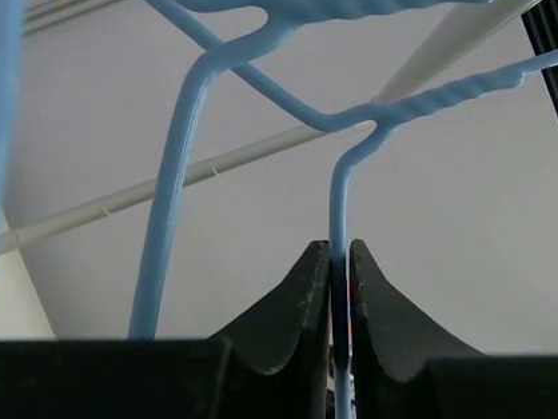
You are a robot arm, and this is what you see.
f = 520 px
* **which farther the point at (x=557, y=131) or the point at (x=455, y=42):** the point at (x=557, y=131)
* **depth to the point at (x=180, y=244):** 92.5 centimetres
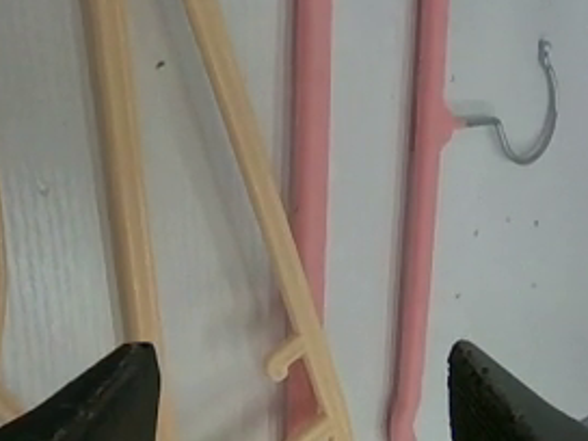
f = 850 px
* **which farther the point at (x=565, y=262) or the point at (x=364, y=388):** the point at (x=565, y=262)
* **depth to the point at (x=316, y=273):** 28.3 centimetres
